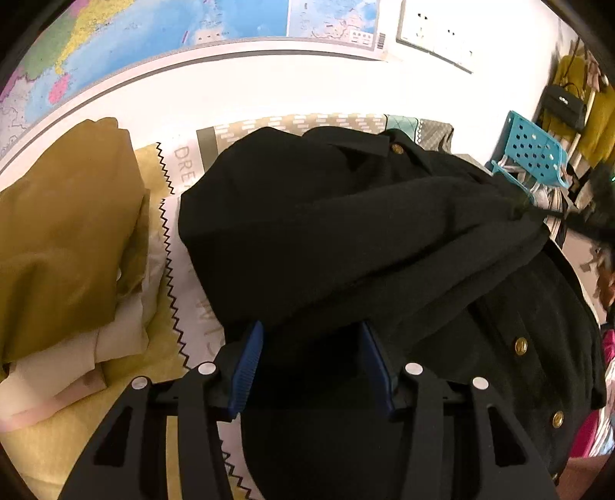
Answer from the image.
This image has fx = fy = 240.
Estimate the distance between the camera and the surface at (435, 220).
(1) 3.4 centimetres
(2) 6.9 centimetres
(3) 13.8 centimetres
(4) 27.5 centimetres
3
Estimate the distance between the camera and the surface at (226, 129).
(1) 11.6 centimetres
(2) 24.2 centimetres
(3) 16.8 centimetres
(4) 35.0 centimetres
2
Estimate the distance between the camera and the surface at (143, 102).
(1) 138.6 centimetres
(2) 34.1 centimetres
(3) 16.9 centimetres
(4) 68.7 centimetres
3
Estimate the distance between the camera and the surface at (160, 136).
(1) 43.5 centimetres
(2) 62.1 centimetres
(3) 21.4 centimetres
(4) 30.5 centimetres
3
